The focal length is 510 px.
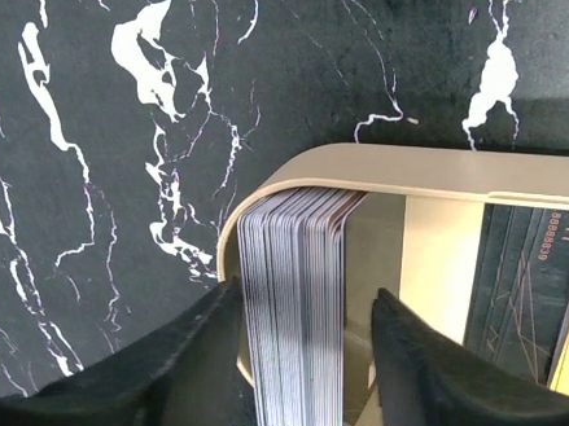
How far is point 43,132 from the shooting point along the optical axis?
228mm

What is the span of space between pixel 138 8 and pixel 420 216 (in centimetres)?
12.6

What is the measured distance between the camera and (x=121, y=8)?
7.48 inches

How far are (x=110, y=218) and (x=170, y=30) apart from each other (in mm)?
93

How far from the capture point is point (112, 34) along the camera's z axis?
0.643 feet

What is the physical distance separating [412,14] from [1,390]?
1.121ft

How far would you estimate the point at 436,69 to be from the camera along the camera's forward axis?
6.36 inches

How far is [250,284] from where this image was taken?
149 millimetres

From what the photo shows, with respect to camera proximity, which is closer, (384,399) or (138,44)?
(384,399)

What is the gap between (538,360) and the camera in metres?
0.187

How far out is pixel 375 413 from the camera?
0.566ft

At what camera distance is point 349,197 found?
0.146 m

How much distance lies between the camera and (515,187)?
13.3cm

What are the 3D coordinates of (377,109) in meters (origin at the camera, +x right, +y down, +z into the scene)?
(0.032, -0.035, 0.174)

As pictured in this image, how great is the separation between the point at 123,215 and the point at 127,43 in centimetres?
7.7

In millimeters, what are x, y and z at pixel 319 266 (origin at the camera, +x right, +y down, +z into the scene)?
(10, 14, 137)

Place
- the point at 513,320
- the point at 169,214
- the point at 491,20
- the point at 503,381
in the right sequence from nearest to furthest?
the point at 503,381
the point at 491,20
the point at 513,320
the point at 169,214

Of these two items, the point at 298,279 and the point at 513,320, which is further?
the point at 513,320

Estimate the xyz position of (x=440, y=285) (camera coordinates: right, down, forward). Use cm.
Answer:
(5.9, 2.8, 18.9)

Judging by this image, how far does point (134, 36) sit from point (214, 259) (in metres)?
0.096

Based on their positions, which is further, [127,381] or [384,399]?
[384,399]

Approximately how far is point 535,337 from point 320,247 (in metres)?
0.104

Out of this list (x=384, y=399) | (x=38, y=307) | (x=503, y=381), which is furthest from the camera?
(x=38, y=307)
